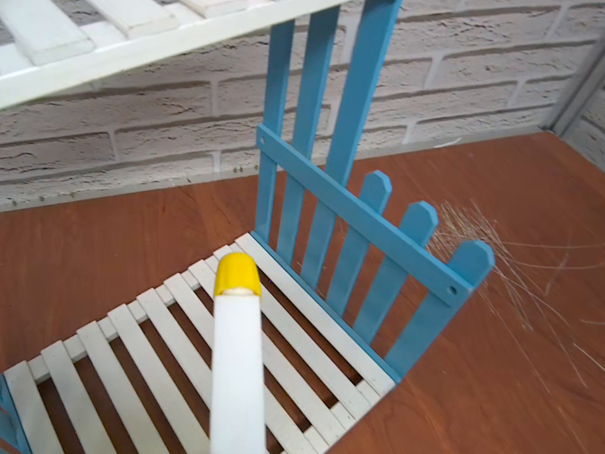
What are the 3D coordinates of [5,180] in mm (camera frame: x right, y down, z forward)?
(-381, -57, 428)

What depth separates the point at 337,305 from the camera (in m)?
0.373

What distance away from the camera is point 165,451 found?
26.3cm

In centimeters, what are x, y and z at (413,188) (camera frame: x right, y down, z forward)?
(14.8, -4.6, 56.3)

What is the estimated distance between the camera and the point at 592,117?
0.696 meters

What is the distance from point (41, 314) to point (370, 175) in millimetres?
336

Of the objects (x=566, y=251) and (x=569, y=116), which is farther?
(x=569, y=116)

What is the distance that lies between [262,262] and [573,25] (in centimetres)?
55.2

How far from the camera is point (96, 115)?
43.2 centimetres

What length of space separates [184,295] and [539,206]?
49.3cm

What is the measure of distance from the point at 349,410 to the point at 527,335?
8.81 inches

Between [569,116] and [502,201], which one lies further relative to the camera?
[569,116]

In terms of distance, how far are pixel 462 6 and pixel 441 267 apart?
0.402m

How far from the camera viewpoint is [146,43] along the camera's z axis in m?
0.129

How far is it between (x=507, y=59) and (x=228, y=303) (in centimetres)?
64.3

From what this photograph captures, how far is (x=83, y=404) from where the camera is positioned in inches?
10.72

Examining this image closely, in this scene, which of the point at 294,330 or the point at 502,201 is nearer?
the point at 294,330

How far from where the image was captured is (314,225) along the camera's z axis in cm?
35.0

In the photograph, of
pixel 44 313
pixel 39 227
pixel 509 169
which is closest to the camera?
pixel 44 313

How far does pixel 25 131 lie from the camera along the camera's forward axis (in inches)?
16.08

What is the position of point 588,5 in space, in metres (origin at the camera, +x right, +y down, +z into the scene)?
(0.373, -0.272, 0.610)

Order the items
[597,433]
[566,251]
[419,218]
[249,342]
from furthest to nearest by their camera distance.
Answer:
[566,251] → [597,433] → [419,218] → [249,342]

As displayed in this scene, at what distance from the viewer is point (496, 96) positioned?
662 millimetres
